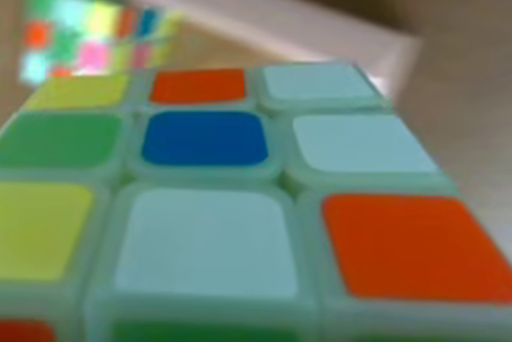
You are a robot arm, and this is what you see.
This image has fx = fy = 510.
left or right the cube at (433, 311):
right
